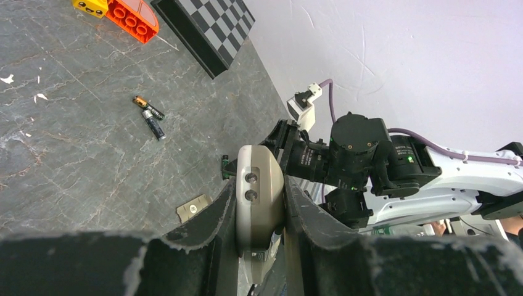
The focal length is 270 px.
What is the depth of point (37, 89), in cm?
24.5
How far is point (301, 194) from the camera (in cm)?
11.4
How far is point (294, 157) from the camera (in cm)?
38.6
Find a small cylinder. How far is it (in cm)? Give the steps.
Pixel: (151, 121)
Opposite edges: (144, 110), (162, 139)
Size in the image = √((162 - 144)² + (139 - 110)²) = 34 px
Physical size ≈ 4.2 cm
Distance from the camera = focal length × physical size / size in the image = 270 × 4.2 / 34 = 33.4 cm
